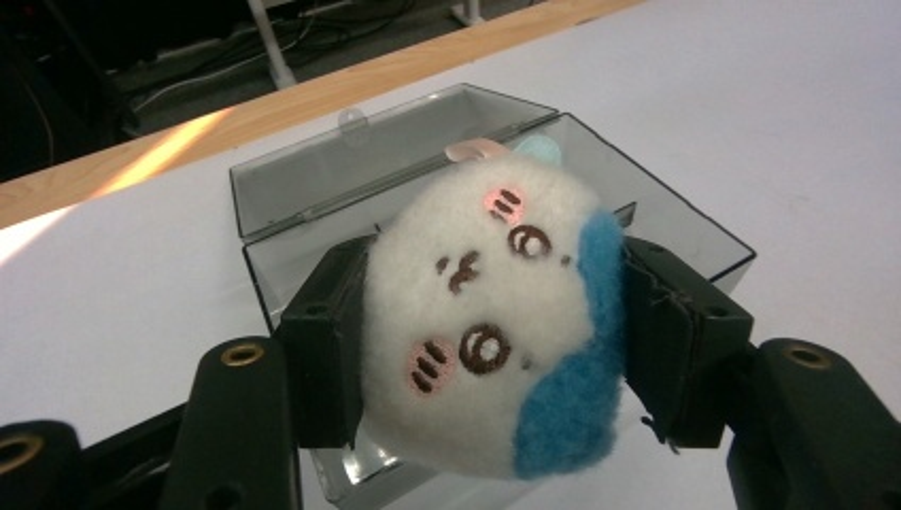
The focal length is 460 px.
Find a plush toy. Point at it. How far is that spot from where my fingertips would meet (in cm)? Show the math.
Where the fingertips would meet: at (490, 286), depth ≈ 11.4 cm
Plush toy: at (491, 326), depth ≈ 7.1 cm
Forward = object depth - fingertip depth = 7.1 - 11.4 = -4.3 cm
Right of the fingertips ≈ -0.3 cm
Down from the fingertips ≈ 0.3 cm
Distance = sqrt(forward^2 + right^2 + down^2) = sqrt((-4.3)^2 + (-0.3)^2 + 0.3^2) = 4.3 cm
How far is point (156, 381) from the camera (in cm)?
21.8
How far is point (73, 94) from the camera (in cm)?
131.2
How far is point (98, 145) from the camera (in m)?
1.266
